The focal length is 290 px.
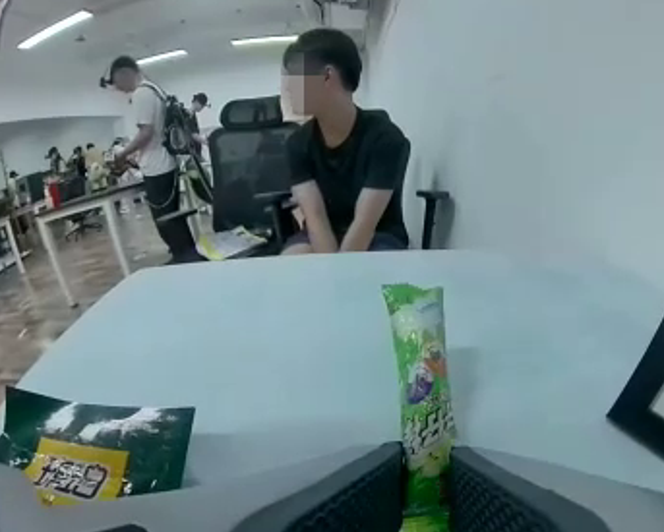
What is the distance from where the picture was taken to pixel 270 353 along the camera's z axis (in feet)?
0.580

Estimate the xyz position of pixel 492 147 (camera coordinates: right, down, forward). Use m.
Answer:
(0.383, -0.312, 0.640)

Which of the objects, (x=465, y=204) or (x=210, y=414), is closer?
(x=210, y=414)

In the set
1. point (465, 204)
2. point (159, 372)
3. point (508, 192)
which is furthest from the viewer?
point (465, 204)

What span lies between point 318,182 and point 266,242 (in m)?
0.494

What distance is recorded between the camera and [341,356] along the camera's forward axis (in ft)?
0.545

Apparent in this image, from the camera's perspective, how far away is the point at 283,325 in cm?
20.2

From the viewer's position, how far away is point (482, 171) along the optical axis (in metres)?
0.705

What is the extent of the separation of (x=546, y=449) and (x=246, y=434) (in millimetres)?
135

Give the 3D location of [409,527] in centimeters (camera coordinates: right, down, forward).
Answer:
(2.2, 9.8, 8.2)

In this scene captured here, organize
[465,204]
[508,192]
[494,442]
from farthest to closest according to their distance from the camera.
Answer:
[465,204] > [508,192] > [494,442]

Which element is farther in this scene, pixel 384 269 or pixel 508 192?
pixel 508 192

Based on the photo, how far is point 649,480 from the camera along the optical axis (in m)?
0.053

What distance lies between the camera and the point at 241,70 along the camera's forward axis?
4.404 m

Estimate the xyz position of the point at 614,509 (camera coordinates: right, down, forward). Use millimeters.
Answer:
(61, 58, 32)

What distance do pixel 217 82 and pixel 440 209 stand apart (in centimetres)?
481.5

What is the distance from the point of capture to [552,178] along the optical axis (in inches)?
16.21

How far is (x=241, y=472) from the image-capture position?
0.347 feet

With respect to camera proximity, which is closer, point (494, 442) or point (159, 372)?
point (494, 442)

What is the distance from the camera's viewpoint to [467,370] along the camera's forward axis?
14.0 centimetres

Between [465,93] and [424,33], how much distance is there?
2.443 ft

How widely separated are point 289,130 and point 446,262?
1354 mm

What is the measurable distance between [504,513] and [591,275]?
0.977 ft
